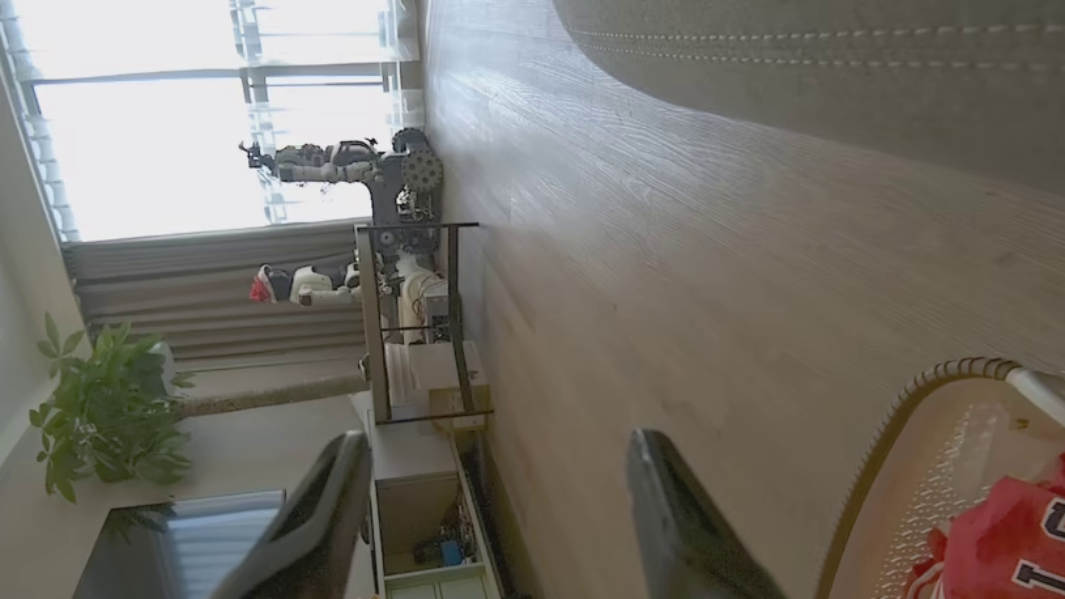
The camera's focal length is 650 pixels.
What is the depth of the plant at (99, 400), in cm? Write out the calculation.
Actual span ≈ 74.6 cm
Edge pixels: (29, 413), (166, 389)
Apparent span = √((166 − 29)² + (413 − 389)²) = 139 px
Distance from the camera = focal length × actual span ÷ apparent span = 650 × 74.6 ÷ 139 = 348.8 cm
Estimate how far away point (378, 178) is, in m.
3.451
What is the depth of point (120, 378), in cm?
364.2
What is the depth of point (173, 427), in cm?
366.2
